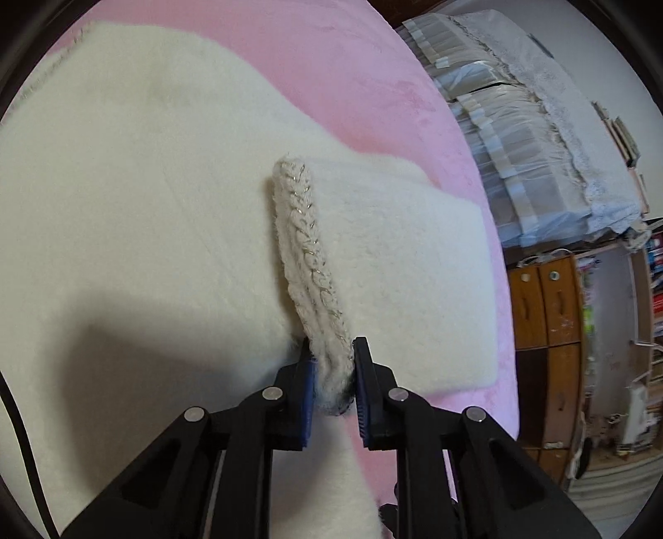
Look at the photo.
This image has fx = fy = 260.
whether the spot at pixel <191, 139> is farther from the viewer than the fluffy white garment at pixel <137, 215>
yes
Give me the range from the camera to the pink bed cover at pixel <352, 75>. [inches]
I'd estimate 9.9 in.
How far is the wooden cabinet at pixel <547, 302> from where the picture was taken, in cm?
The wooden cabinet at pixel <547, 302> sits about 72.8 cm away.
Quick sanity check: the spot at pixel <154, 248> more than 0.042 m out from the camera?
yes
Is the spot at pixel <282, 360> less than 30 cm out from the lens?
yes
